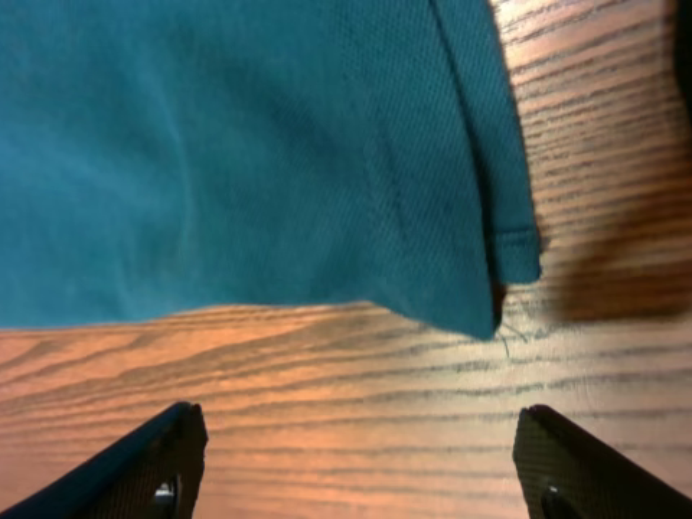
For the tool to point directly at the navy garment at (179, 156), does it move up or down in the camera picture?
up

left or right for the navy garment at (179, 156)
left

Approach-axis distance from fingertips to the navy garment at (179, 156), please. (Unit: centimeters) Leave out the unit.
5.7

